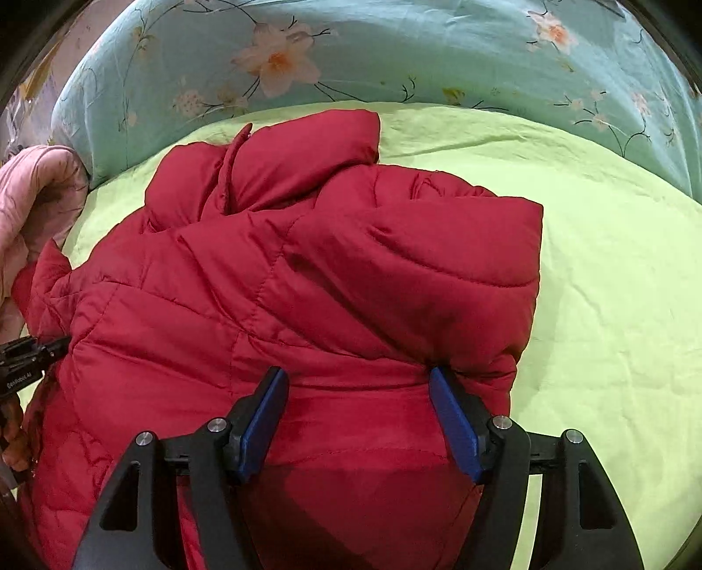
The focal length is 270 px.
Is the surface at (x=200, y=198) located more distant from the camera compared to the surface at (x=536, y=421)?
Yes.
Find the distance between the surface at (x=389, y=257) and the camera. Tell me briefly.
About 9.4 centimetres from the camera.
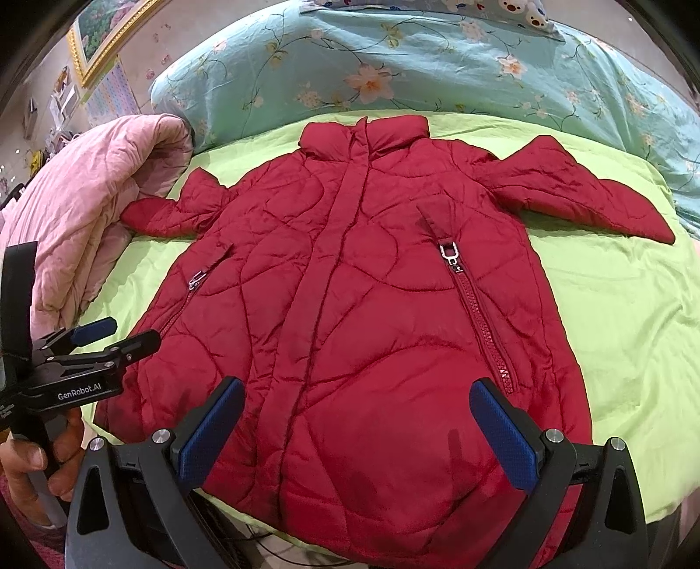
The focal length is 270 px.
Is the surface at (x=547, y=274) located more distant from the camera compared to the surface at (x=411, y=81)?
No.
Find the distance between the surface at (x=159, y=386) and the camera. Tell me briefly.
About 21.9 centimetres from the camera.
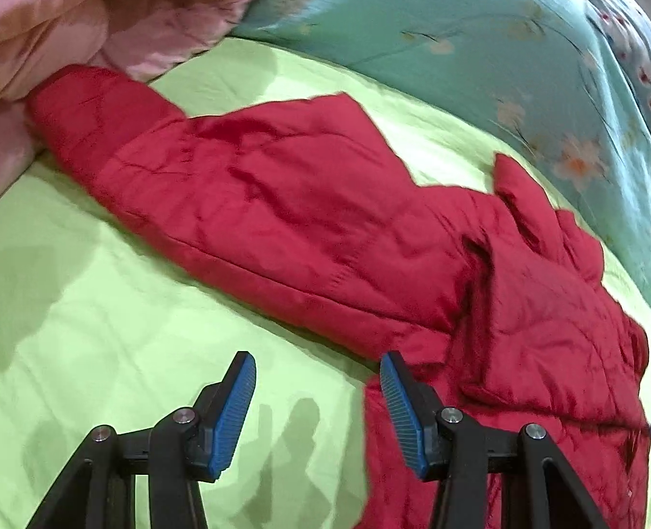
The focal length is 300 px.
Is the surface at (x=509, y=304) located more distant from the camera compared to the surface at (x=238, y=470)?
Yes.
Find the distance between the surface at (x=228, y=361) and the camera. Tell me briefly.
About 14.6 centimetres from the camera.
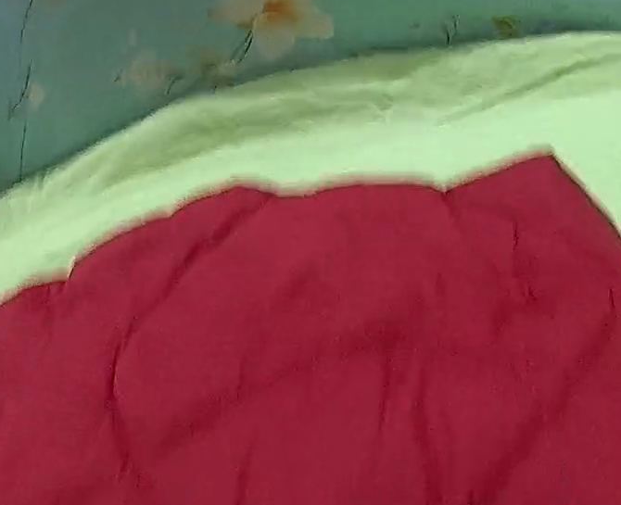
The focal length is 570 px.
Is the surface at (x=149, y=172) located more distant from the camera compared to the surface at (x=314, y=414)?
Yes.
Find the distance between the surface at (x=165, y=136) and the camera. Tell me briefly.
About 56.1 centimetres from the camera.
